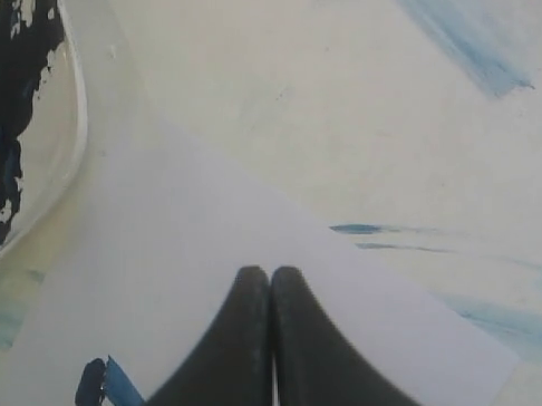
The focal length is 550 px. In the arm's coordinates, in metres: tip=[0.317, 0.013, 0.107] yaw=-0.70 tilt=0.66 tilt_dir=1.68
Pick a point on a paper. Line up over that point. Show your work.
Paper: at (174, 220)
Spot straight below the gripper: (384, 275)
Gap right in the picture ≈ -0.097 m
Gap up in the picture ≈ 0.018 m
Picture right, in the arm's axes = (cos(yaw), sin(yaw)) = (cos(-0.70), sin(-0.70)) = (0.765, -0.644)
Picture up, in the arm's axes = (-sin(yaw), cos(yaw)) = (0.644, 0.765)
Move = gap right × picture right + gap up × picture up = -0.097 × (0.765, -0.644) + 0.018 × (0.644, 0.765) = (-0.063, 0.076) m
New position = tip + move = (0.317, 0.013) + (-0.063, 0.076) = (0.254, 0.089) m
Distance to move = √((-0.063)² + 0.076²) = 0.099 m
Lined up to begin with (within 0.02 m)? 0.099 ≥ 0.02, so no
